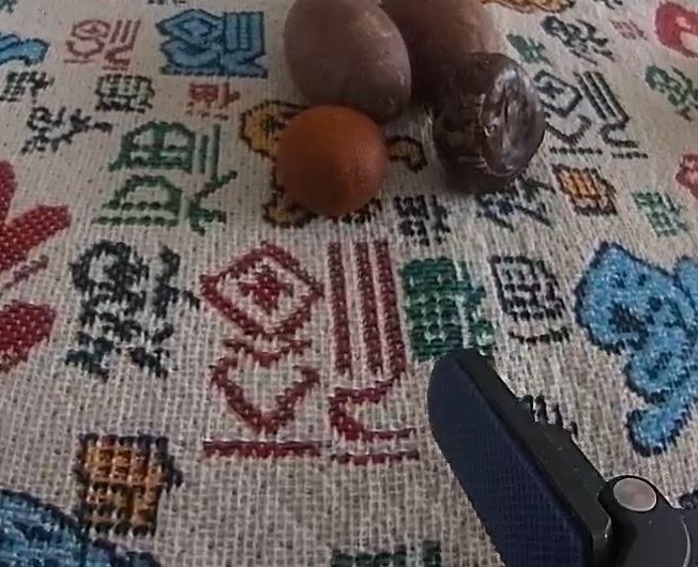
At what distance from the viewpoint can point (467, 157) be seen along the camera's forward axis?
18.9 centimetres

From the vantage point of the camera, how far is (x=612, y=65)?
273 millimetres

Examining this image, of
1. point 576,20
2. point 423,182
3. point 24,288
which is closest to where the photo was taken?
point 24,288

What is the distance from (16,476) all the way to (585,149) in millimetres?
210

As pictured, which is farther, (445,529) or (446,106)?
(446,106)

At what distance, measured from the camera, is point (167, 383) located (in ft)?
0.501

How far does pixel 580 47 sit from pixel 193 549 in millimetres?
260

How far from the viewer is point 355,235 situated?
0.191m

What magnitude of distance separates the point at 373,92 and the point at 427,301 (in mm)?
63

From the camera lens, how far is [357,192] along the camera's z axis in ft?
0.608

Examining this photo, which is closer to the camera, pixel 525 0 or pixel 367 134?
pixel 367 134

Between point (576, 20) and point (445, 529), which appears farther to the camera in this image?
point (576, 20)

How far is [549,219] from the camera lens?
206 mm

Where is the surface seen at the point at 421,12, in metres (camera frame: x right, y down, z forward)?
(0.029, -0.091, 0.215)

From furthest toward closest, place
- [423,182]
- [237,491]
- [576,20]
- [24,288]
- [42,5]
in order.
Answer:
[576,20] → [42,5] → [423,182] → [24,288] → [237,491]

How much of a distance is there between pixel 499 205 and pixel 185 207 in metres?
0.098

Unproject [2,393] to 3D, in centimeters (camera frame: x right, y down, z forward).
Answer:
(-8.0, 2.9, 14.2)

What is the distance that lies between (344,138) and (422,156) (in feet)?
0.141

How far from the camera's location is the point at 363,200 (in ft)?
0.621

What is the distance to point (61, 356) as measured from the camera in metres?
0.151

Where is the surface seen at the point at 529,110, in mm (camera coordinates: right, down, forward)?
(58, -50, 196)

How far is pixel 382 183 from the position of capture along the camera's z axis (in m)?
0.206

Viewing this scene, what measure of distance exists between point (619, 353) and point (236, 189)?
0.405 ft
